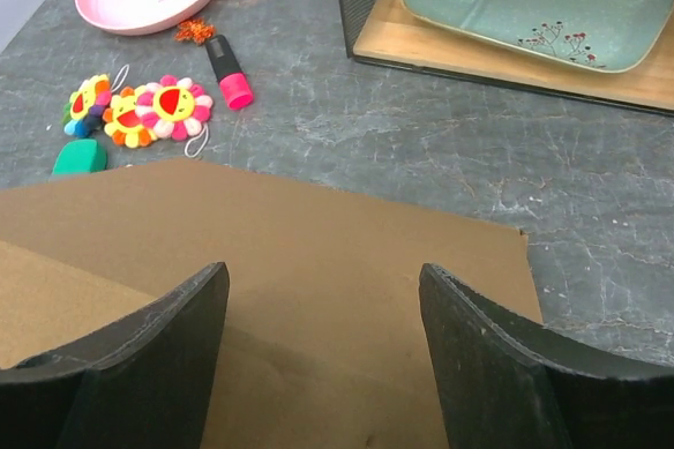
Must the pale green dish located at (578, 8) go left or right to be in the horizontal centre of the picture?
Left.
As seen in the frame, should the pale green dish located at (578, 8) be carried up or down to reach the cardboard located at (324, 401)?
Down.
i'm wondering: would 760 mm forward take the fingertips past the pale green dish located at (578, 8)? True or false?
True.
